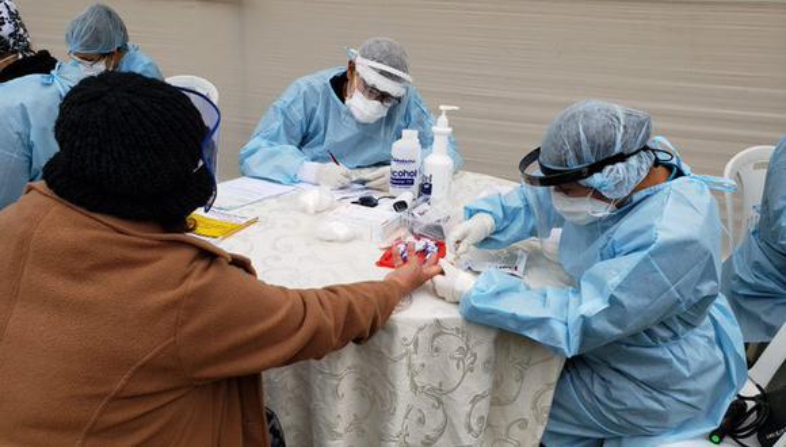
What's the end-to-end length of the plastic container located at <439, 161>?
Answer:
24 cm
Compute the norm of the vector from the clear plastic face shield located at <567, 193> to the plastic container located at <439, 161>.
Answer:
38 cm
How much distance separates the camera from the white face mask located at <580, 207>?
Answer:
128 cm
To pick up the plastic container located at <439, 161>, how wide is it across?
Answer:
6 cm
Any idea how wide the black knit hat is?
Answer:
24 cm
Tell me how far it is between the black knit hat located at <130, 149> and the test kit packaging located at <369, 221>.
Answer:
71 cm
Identify whichever of the black knit hat and the clear plastic face shield located at <567, 193> lies farther from the camera.
Answer:
the clear plastic face shield
